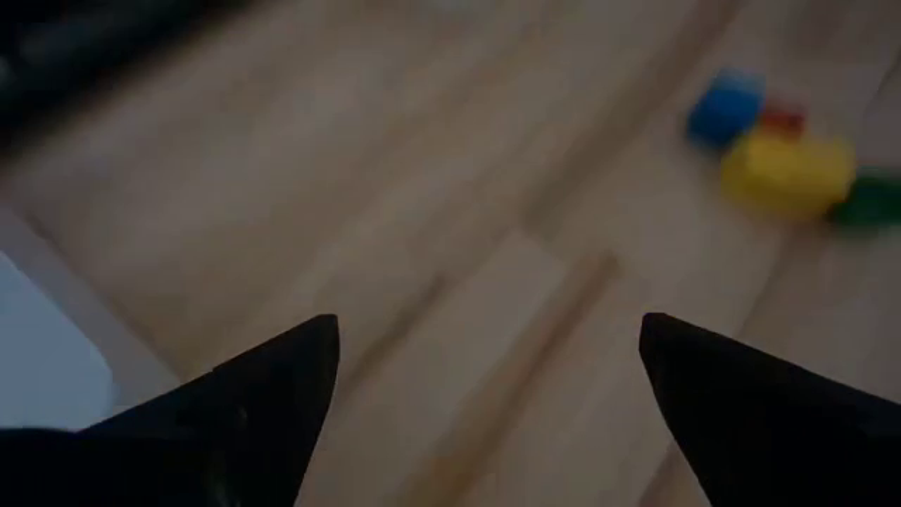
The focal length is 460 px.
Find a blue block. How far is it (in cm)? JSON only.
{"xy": [729, 104], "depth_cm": 27.6}
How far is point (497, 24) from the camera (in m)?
0.32
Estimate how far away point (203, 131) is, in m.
0.27
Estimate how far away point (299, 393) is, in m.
0.09
